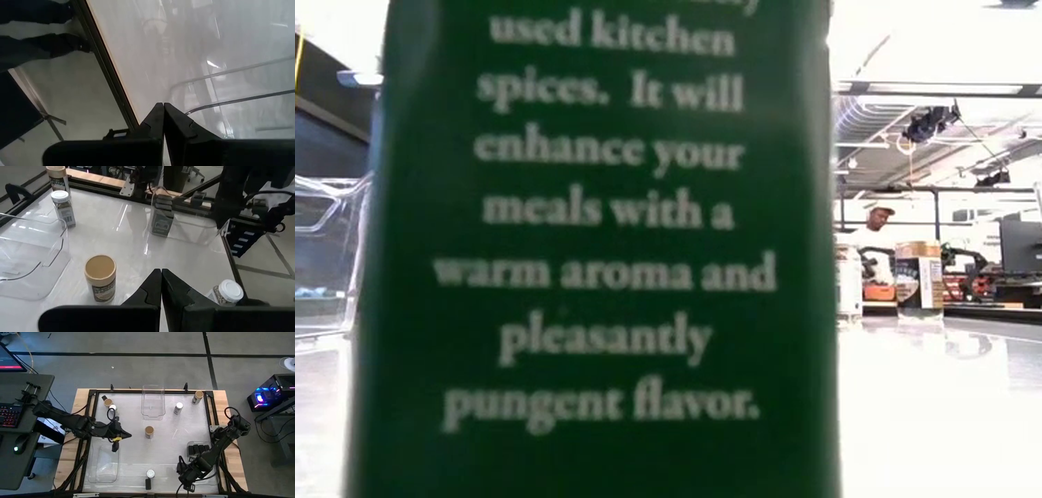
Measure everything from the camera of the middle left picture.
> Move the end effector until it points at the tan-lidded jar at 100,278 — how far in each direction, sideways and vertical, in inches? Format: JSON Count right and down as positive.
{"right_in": -3.9, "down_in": 3.5}
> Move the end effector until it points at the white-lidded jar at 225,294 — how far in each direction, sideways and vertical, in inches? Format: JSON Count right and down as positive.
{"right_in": 5.5, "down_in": 4.8}
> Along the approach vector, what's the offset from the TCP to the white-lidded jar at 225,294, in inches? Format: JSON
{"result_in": 5.7}
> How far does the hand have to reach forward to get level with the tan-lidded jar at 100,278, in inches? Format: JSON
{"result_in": 5.8}
